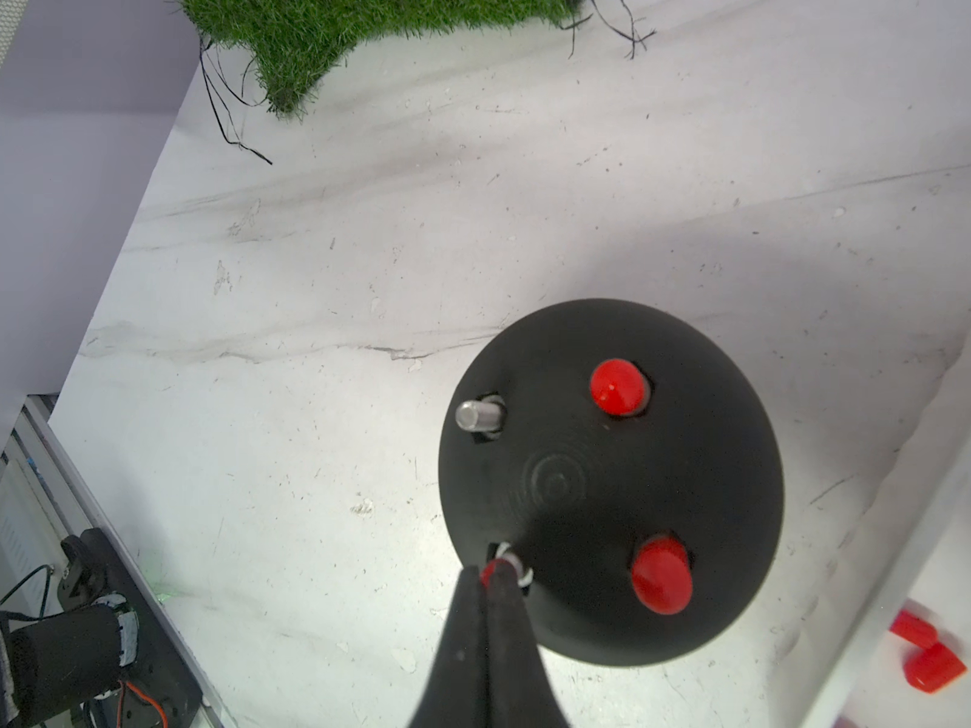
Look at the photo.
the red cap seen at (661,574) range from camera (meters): 0.09
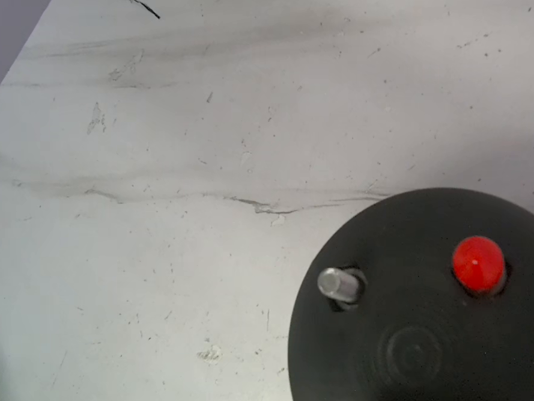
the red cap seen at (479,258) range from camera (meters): 0.10
